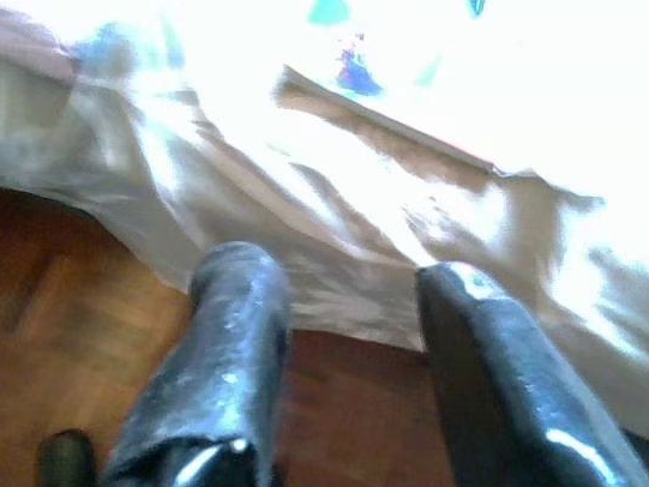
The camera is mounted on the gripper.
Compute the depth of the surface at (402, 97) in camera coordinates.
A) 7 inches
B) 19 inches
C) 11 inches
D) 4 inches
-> C)
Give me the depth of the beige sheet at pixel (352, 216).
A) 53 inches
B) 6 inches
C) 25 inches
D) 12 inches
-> D)
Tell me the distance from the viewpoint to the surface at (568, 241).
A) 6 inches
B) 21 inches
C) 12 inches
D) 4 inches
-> C)
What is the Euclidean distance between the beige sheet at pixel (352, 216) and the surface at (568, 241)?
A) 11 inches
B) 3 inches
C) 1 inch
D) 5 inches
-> D)
